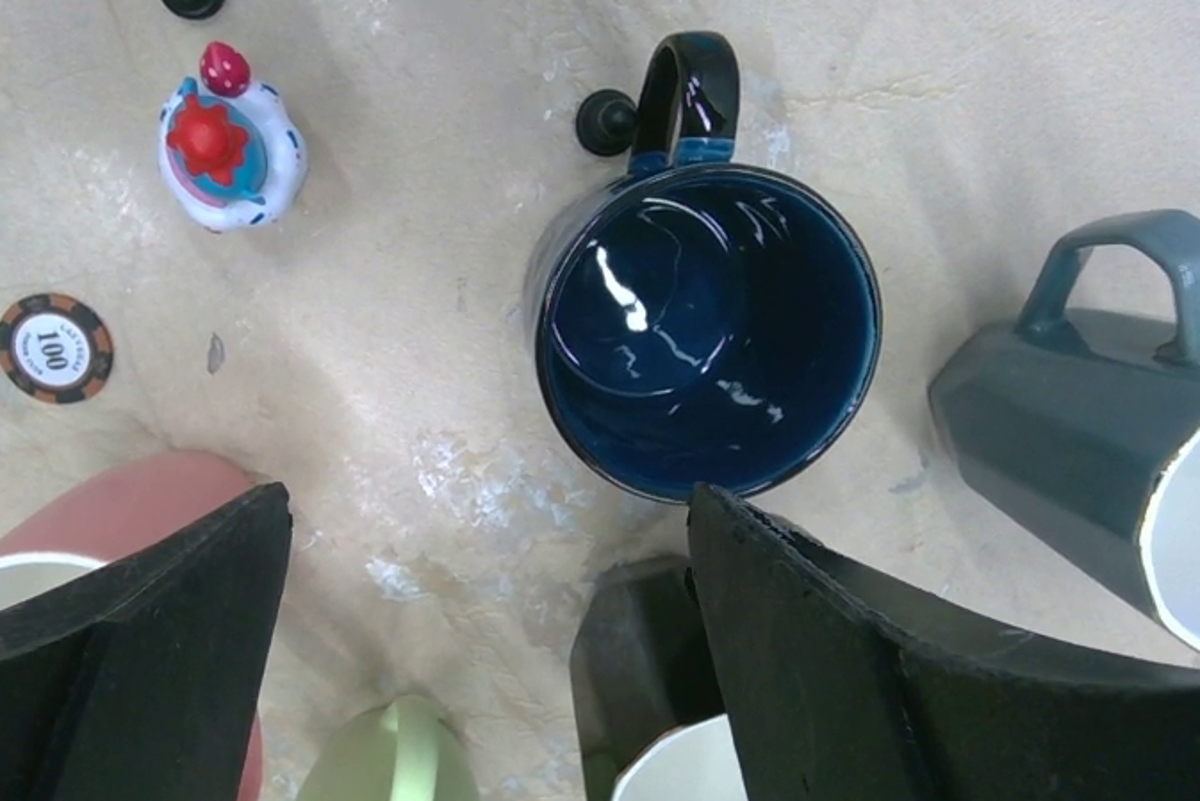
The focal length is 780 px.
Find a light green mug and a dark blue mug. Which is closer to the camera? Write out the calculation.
Light green mug: at (387, 778), depth: about 24.1 cm
Dark blue mug: at (703, 288), depth: about 27.1 cm
Comparison: 24.1 < 27.1
Answer: light green mug
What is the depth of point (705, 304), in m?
0.273
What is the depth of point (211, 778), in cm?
10.9
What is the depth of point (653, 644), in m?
0.238
